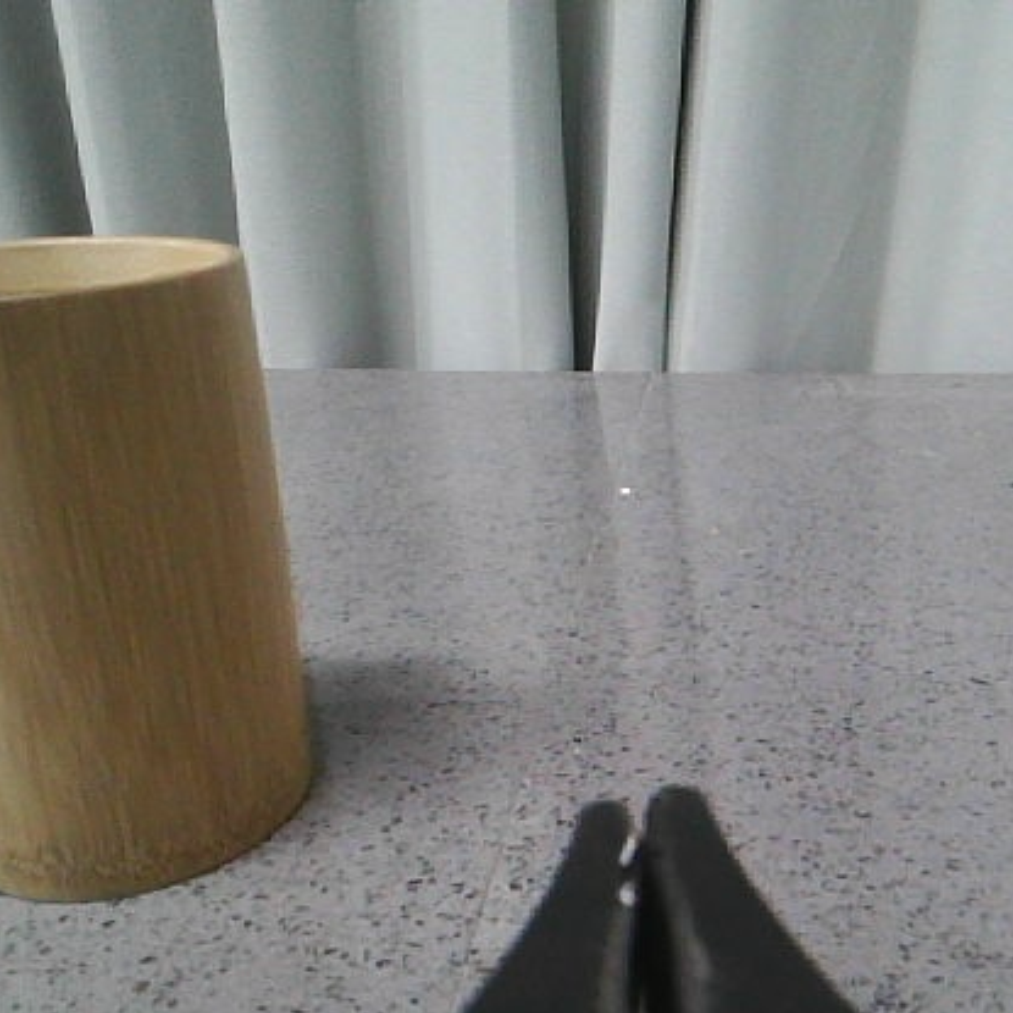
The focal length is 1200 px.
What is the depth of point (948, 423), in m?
0.575
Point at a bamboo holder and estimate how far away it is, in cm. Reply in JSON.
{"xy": [74, 523], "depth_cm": 22.7}
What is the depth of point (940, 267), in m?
0.661
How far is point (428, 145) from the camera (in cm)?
65.4
